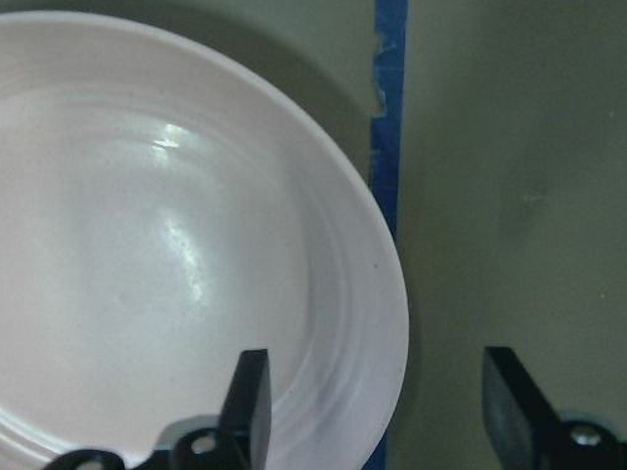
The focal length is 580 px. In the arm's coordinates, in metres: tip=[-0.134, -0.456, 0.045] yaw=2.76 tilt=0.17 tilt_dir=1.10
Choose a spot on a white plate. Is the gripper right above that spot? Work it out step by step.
White plate: pixel (140, 217)
Where the gripper would land: (368, 310)
Offset right in the image ~ -0.078 m
Offset up in the image ~ 0.030 m
Image right, in the arm's axes = (cos(yaw), sin(yaw)) = (cos(2.76), sin(2.76)) = (-0.928, 0.372)
Image up, in the arm's axes = (-sin(yaw), cos(yaw)) = (-0.372, -0.928)
Move = offset right * image right + offset up * image up = -0.078 * (-0.928, 0.372) + 0.030 * (-0.372, -0.928) = (0.061, -0.057) m
New position = tip + move = (-0.134, -0.456) + (0.061, -0.057) = (-0.073, -0.513) m
Length of the move = sqrt(0.061**2 + (-0.057)**2) = 0.083 m
Lined up (within 0.02 m)? 0.083 >= 0.02, so no
